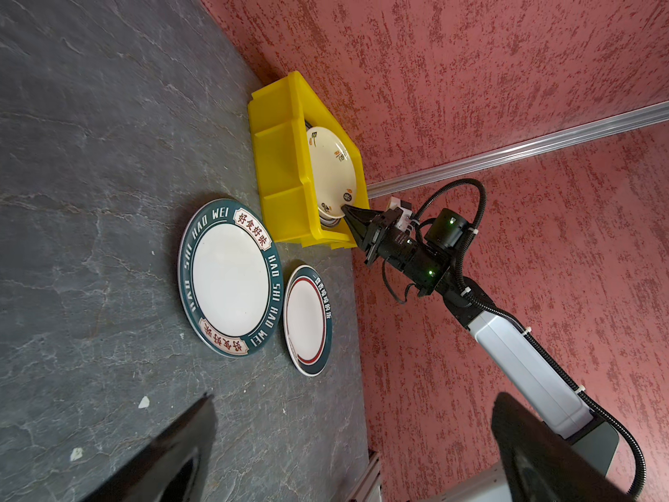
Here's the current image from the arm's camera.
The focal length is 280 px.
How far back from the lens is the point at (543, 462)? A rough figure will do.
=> 7cm
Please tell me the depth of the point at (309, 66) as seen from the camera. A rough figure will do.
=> 54cm
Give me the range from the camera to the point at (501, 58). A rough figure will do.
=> 53cm
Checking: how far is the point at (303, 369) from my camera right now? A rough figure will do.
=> 47cm
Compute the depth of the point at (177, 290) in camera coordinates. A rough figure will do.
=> 30cm
